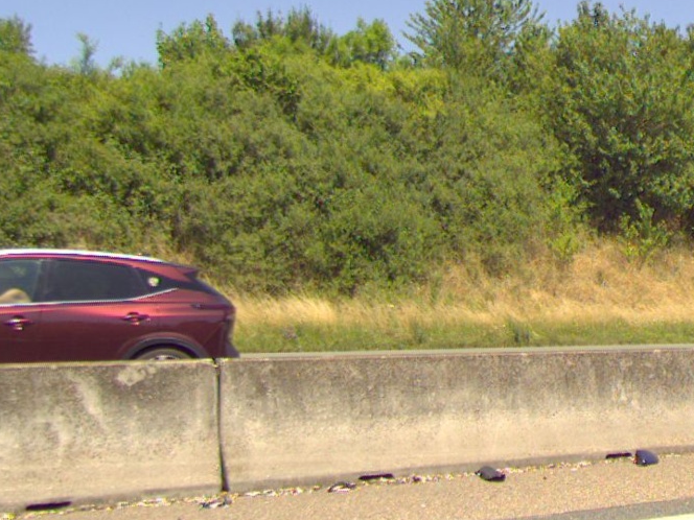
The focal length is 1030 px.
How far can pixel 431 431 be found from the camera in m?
7.27

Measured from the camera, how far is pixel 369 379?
7.27 meters

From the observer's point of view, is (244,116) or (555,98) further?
(555,98)

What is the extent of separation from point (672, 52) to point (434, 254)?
13.5 meters

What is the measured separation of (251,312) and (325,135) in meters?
21.1

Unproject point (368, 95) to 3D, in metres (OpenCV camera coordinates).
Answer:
(0.76, -5.10, 33.58)

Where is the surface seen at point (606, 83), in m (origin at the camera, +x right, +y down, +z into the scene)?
(8.94, -5.92, 34.72)

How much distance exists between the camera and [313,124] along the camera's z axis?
32.1 m

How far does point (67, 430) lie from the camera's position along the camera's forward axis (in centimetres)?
655

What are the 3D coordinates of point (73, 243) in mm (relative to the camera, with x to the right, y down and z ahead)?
(-6708, -400, 27696)

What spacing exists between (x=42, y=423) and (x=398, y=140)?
2714 cm

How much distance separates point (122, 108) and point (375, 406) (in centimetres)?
2604

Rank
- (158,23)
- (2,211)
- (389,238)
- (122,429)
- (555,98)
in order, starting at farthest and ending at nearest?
(158,23) > (555,98) > (389,238) > (2,211) > (122,429)

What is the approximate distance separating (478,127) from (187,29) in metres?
16.3

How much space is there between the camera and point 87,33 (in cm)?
3214

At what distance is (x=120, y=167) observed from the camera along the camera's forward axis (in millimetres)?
28896

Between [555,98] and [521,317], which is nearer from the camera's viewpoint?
[521,317]

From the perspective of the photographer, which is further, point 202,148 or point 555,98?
point 555,98

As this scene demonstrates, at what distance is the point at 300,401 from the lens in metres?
7.05

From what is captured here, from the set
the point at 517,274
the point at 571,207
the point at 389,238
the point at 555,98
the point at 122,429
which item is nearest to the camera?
the point at 122,429

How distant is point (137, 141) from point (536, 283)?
1250 centimetres

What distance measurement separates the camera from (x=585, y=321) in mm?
27931

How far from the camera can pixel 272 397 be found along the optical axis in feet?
23.0
